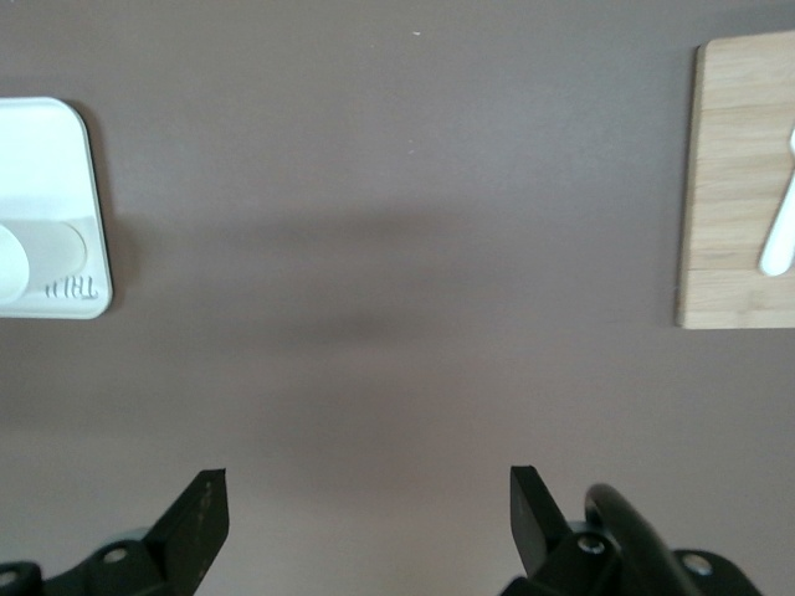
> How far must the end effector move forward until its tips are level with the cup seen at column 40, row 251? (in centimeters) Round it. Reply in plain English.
To be level with the cup seen at column 40, row 251, the gripper must still advance 29 cm.
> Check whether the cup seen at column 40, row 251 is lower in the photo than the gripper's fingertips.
No.
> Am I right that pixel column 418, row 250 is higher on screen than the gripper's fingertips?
Yes.
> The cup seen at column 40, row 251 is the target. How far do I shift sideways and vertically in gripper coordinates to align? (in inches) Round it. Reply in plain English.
To line the gripper up with the cup seen at column 40, row 251 in its own frame, it should move 13 in left and 3 in up.
